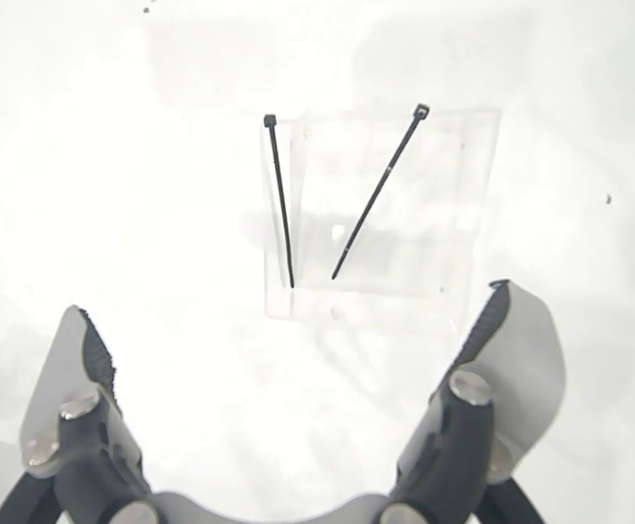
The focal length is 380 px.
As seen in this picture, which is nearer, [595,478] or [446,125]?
[446,125]

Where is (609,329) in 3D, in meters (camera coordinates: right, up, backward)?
(0.145, -0.035, -0.192)

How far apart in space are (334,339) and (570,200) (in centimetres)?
13.5

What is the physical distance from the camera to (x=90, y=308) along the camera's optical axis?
25.0 cm

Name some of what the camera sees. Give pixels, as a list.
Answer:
- clear plastic holder [472, 206]

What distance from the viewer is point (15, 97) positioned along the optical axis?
0.705 feet

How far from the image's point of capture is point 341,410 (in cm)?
23.2

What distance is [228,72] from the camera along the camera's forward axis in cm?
19.1

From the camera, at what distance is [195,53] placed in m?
0.191

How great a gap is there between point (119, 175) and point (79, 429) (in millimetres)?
192

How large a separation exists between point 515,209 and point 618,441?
0.141 meters

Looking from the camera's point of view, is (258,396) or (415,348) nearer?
(415,348)

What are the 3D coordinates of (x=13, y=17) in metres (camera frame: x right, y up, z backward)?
(-0.177, 0.142, -0.201)

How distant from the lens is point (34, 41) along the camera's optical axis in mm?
203

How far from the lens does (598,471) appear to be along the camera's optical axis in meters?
0.210

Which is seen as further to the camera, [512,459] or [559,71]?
[559,71]

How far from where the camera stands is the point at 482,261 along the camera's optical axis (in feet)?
0.640
